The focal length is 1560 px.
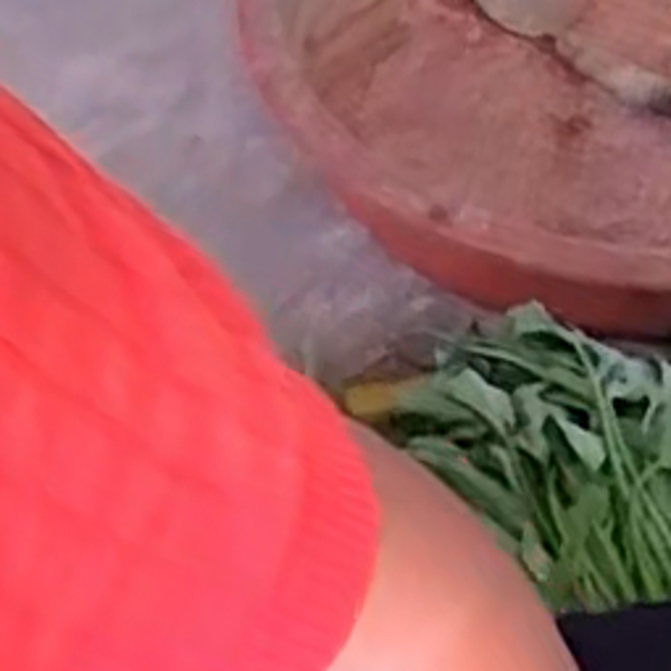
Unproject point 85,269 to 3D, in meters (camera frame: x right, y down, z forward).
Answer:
(-0.044, -0.012, 0.277)

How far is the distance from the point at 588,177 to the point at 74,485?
1.04 meters

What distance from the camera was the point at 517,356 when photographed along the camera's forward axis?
91.3 centimetres

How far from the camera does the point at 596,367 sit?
900 mm

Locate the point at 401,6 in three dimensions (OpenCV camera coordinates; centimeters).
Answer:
(5.8, -28.9, 137.3)

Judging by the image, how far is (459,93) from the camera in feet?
4.42

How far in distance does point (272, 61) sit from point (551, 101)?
29.2 cm

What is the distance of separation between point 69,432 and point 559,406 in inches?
25.41

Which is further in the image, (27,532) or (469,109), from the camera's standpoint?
(469,109)

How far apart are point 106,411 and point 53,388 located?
13mm

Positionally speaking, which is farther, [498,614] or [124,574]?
[498,614]

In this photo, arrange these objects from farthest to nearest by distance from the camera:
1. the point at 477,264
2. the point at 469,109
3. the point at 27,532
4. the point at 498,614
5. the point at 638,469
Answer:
the point at 469,109 → the point at 477,264 → the point at 638,469 → the point at 498,614 → the point at 27,532

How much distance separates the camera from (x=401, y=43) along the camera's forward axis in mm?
1375

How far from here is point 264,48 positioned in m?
1.17

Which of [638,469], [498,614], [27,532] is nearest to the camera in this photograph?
[27,532]

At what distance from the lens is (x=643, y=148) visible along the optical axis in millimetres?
1289

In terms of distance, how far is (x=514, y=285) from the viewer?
3.397 ft

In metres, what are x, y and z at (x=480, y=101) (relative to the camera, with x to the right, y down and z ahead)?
(0.125, -0.202, 1.344)

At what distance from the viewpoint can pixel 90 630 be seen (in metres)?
0.27

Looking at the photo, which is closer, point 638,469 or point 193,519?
point 193,519

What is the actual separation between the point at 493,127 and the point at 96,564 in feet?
3.56

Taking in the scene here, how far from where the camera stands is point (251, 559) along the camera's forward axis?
11.46 inches
